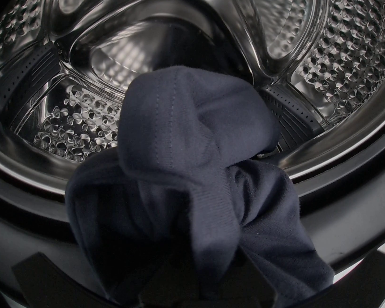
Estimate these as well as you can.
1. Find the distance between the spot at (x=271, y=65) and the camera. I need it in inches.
Looks like 7.2 inches.
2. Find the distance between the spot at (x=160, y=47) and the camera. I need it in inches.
Looks like 6.4 inches.
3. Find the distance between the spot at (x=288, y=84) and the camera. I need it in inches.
Looks like 7.5 inches.
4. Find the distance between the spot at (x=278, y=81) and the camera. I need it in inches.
Looks like 7.9 inches.
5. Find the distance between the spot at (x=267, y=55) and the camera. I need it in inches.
Looks like 6.6 inches.
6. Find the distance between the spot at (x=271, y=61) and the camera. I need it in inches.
Looks like 7.0 inches.
